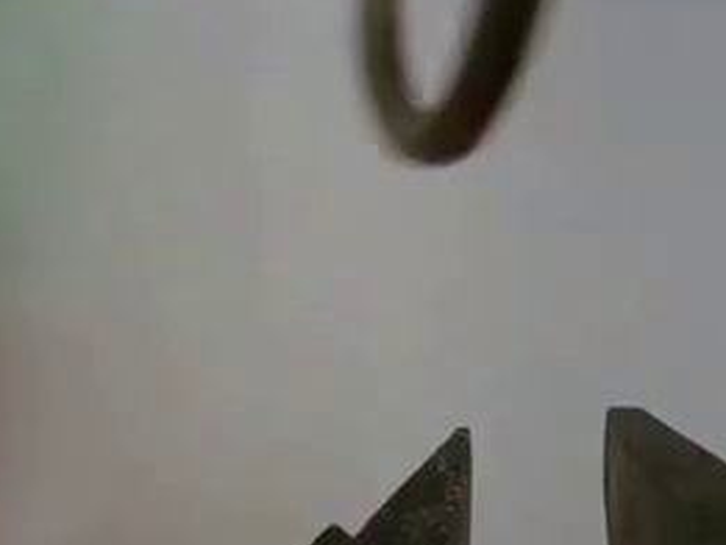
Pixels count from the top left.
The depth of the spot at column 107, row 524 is 22.5 centimetres.
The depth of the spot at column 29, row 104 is 25.2 centimetres.
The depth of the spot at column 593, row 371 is 20.8 centimetres.
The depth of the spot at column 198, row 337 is 22.9 centimetres.
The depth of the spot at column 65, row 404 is 23.3 centimetres.
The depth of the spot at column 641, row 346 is 20.7 centimetres.
